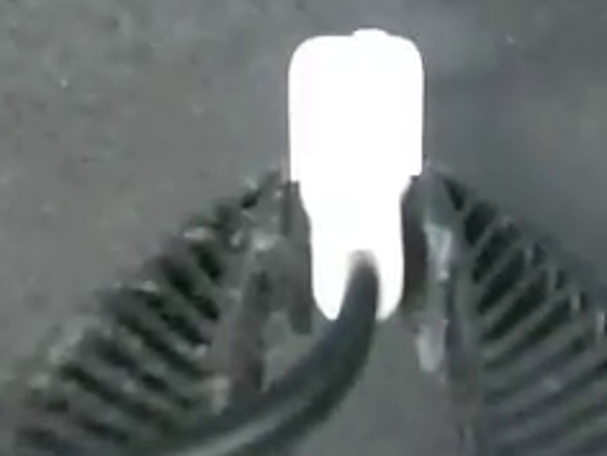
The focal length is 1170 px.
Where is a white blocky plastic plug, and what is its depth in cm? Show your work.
Pixel: (356, 83)
Opposite edges: (291, 173), (417, 173)
Size in the image = 417 - 291 = 126 px
Actual size ≈ 1.4 cm
Depth = focal length * actual size / size in the image = 1170 * 1.4 / 126 = 13.0 cm
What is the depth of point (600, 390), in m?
0.098
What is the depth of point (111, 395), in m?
0.097
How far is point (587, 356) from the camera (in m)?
0.102
